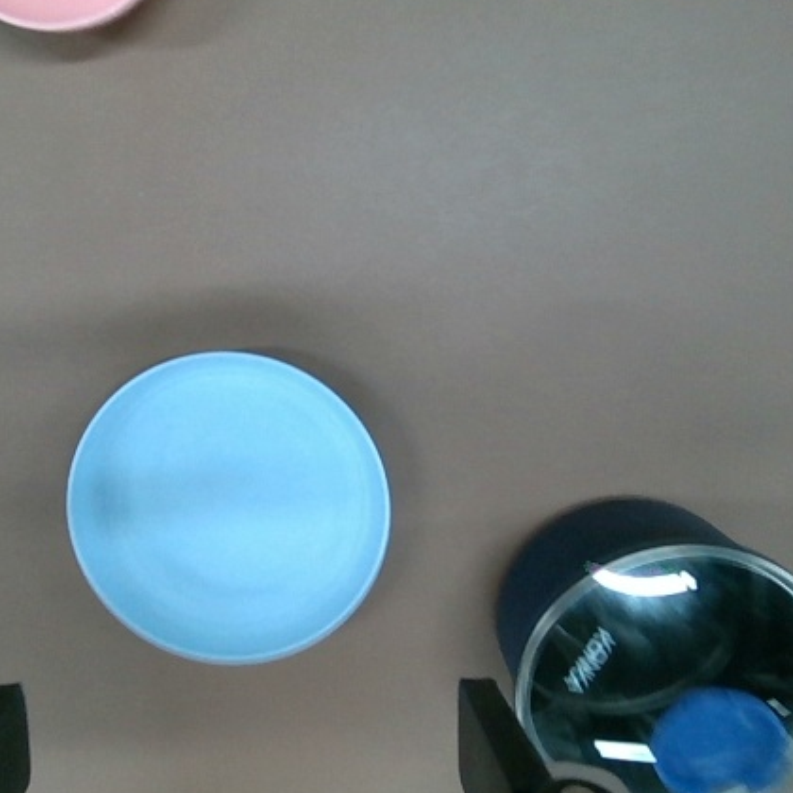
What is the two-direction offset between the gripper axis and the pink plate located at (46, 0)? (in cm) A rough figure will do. To center the pink plate located at (46, 0) on the tool axis, the gripper moves 12 cm left and 27 cm up.
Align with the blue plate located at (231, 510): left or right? From what I can see, left.
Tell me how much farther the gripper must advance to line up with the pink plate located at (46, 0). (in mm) Around 270 mm to go.
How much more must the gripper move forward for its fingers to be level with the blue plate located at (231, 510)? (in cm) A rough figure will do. Close to 31 cm.
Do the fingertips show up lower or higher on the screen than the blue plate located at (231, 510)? The fingertips are lower in the photo.
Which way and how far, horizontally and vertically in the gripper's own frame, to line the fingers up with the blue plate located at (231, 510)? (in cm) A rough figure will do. Move the gripper 3 cm left and 3 cm down.
